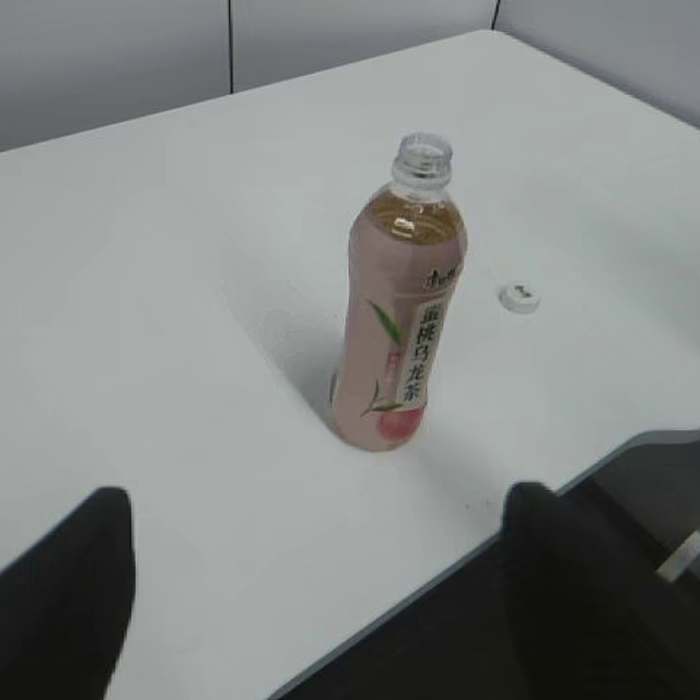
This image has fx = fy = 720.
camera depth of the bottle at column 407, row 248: 35.4 centimeters
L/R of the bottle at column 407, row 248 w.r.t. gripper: right
